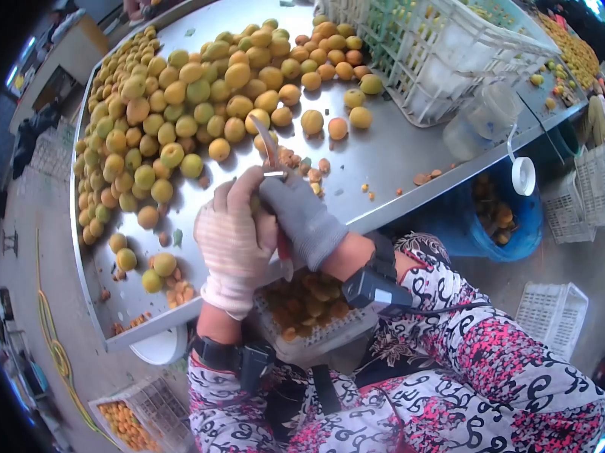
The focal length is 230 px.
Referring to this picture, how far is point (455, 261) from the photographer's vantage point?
2.431 ft

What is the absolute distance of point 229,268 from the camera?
22.6 cm

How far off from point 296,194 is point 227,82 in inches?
11.39

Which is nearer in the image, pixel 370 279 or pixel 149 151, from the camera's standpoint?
pixel 370 279

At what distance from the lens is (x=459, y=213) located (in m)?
0.44

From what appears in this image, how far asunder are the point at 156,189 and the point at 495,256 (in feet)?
2.33

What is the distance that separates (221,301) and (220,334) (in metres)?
0.04

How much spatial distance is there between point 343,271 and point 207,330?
0.560 feet

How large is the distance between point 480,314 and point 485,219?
0.49 meters

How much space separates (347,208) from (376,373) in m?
0.29

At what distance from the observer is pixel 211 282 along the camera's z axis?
0.24 m

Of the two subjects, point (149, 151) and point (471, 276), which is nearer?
point (149, 151)

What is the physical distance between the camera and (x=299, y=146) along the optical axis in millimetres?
449

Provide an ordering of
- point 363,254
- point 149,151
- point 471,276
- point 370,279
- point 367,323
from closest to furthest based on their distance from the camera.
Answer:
point 370,279 → point 363,254 → point 149,151 → point 367,323 → point 471,276

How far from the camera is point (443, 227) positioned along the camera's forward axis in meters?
0.52

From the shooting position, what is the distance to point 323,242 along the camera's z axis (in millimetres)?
221

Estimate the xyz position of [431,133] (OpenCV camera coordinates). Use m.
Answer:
(0.252, -0.189, 0.383)

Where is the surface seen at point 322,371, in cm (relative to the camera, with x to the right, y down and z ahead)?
(3.0, 26.8, 36.5)

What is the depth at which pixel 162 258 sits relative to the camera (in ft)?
1.13

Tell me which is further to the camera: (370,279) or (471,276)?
(471,276)

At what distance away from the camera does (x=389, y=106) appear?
1.317ft

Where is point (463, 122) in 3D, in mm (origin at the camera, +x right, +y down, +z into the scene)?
(289, -196, 318)

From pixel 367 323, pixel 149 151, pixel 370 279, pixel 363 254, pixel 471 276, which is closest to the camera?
pixel 370 279
